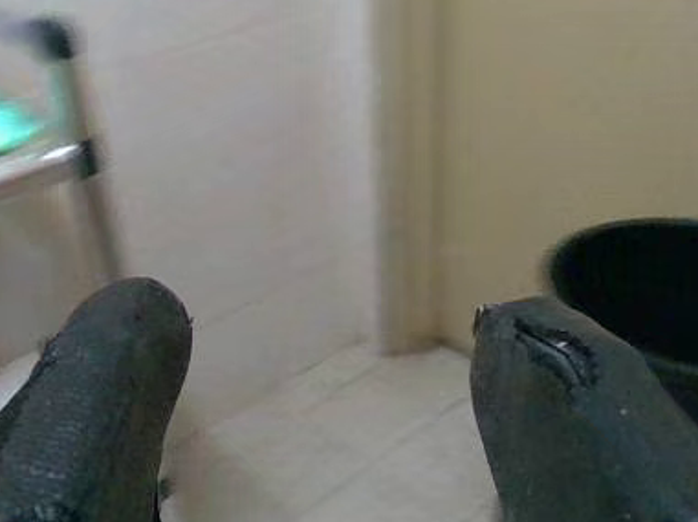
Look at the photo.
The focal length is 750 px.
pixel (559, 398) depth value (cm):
8
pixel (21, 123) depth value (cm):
56
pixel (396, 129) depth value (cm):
119
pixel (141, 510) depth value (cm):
7
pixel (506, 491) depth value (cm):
9
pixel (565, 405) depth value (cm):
7
